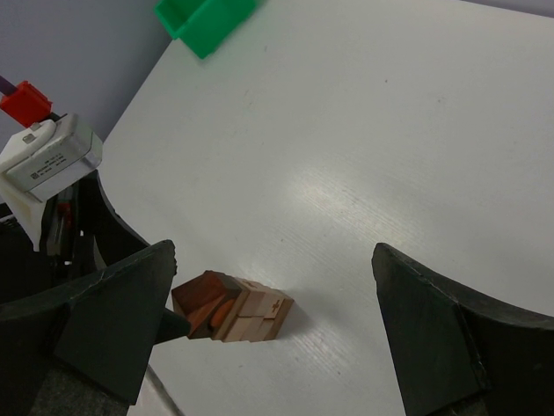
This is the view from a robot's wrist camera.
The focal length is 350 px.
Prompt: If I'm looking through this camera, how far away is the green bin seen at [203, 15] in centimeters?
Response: 60.5

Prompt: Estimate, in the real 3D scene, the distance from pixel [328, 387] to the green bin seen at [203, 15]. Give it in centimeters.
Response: 61.7

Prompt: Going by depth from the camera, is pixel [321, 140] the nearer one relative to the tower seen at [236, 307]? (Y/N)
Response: N

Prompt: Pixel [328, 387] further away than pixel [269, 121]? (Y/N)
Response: N

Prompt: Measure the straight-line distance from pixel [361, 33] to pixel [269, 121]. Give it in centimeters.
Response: 19.6

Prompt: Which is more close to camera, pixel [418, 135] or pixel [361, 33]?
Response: pixel [418, 135]

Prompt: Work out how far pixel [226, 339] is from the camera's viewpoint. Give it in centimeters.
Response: 35.7

